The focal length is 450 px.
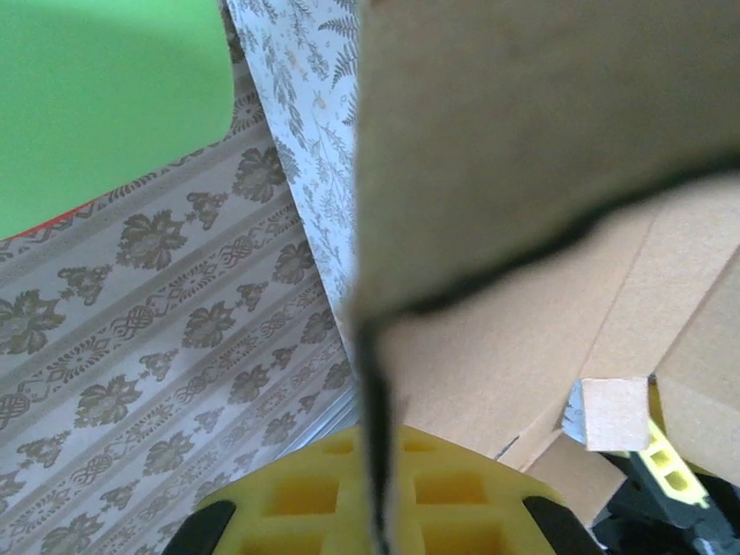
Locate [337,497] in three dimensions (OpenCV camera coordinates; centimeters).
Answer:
(-0.6, 3.6, 7.3)

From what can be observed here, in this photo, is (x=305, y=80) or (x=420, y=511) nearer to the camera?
(x=420, y=511)

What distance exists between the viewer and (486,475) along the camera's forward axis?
7.0 centimetres

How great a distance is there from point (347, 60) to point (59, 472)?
0.52 meters

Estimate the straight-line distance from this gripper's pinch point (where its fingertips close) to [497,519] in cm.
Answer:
3.7

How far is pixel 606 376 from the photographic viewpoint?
0.24 meters

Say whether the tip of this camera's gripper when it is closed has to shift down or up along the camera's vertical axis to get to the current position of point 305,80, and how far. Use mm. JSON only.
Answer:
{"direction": "up", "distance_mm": 199}

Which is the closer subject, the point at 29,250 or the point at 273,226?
the point at 29,250

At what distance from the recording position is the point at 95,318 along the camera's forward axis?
44.5 cm

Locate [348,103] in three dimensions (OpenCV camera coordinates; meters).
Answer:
(-0.019, -0.135, 0.350)

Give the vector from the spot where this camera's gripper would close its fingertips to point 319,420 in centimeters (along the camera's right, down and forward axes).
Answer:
(-9.9, 22.5, 73.0)

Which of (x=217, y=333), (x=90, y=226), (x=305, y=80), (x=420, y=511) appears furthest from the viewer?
(x=217, y=333)

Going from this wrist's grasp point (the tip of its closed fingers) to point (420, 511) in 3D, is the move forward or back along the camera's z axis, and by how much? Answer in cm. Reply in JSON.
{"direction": "back", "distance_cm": 2.9}

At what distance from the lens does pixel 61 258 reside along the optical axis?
39.9 cm

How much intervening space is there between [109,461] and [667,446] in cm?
57.3

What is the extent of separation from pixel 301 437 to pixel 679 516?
26.52 inches

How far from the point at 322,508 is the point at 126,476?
0.61 meters

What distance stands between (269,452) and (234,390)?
0.19 meters

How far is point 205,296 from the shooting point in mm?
531

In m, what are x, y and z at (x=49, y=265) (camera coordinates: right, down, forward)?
(-0.286, -0.010, 0.394)

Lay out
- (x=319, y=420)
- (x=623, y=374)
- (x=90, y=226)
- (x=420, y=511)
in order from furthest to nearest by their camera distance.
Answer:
(x=319, y=420), (x=90, y=226), (x=623, y=374), (x=420, y=511)

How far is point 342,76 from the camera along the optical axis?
0.34m

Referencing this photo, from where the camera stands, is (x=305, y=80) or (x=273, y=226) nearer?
(x=305, y=80)

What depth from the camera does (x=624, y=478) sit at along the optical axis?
24.4 cm

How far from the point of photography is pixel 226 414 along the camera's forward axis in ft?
2.12

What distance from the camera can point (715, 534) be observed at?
8.33 inches

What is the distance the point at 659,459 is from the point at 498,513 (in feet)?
0.75
